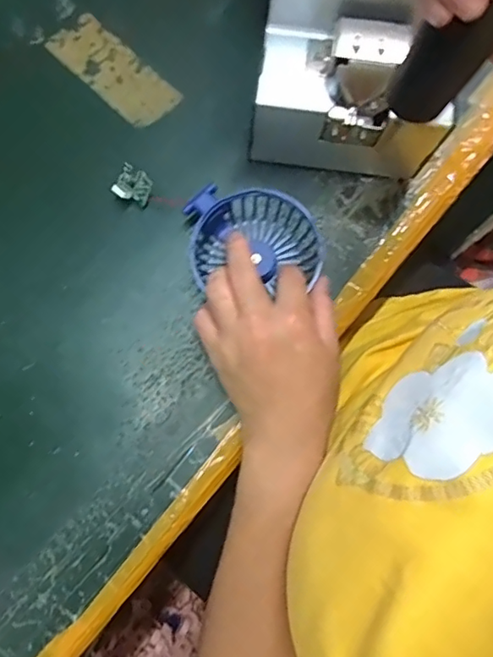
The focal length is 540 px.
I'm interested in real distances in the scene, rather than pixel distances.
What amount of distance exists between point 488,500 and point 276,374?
130mm

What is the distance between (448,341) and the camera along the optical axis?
1.009 ft

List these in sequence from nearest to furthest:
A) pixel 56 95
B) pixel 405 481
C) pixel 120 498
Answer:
pixel 405 481 → pixel 120 498 → pixel 56 95

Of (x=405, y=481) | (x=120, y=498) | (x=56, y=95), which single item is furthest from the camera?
(x=56, y=95)

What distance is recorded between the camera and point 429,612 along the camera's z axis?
235mm

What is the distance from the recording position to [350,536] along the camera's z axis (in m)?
0.276

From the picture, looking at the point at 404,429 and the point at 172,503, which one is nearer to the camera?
the point at 404,429

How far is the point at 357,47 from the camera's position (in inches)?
12.66

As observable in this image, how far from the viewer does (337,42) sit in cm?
32.4

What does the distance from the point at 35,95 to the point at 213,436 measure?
29.7 centimetres

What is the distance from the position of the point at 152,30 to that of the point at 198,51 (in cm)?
4.2

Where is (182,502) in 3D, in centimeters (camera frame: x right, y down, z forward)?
(-4.5, 11.9, 37.2)

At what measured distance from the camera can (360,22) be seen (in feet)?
1.066

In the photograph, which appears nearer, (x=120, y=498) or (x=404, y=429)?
(x=404, y=429)

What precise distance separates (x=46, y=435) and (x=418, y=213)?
1.035 feet

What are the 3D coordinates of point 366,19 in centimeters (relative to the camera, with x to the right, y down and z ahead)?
(7.2, -18.7, 33.0)

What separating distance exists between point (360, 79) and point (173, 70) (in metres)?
0.183

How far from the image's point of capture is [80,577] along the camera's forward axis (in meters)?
0.362

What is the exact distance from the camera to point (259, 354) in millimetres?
333

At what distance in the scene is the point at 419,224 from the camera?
16.35 inches

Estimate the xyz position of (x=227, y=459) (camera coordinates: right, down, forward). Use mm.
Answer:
(-14, 91, 379)

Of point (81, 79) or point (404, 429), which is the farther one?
point (81, 79)

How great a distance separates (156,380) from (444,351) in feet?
0.638
